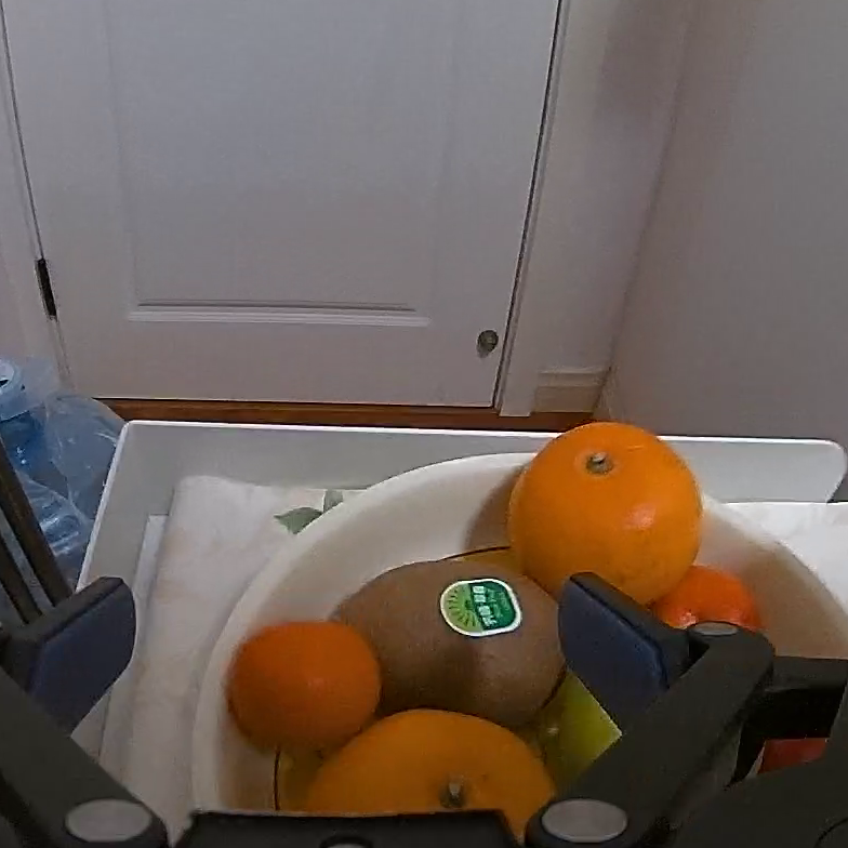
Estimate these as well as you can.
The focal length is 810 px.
Q1. width check, the small orange @ (301, 685) vs 2.4 cm: is it wider
A1. yes

Q2. Range to the kiwi @ (468, 646) in centimetres?
A2. Roughly 19.8 cm.

Q3. Distance of the large orange @ (607, 499) from the lens in centimetres?
A3. 20.8 cm.

Q4. What's the depth of the small orange @ (301, 685) in this frame in centimetres?
A4. The small orange @ (301, 685) sits about 17.8 cm away.

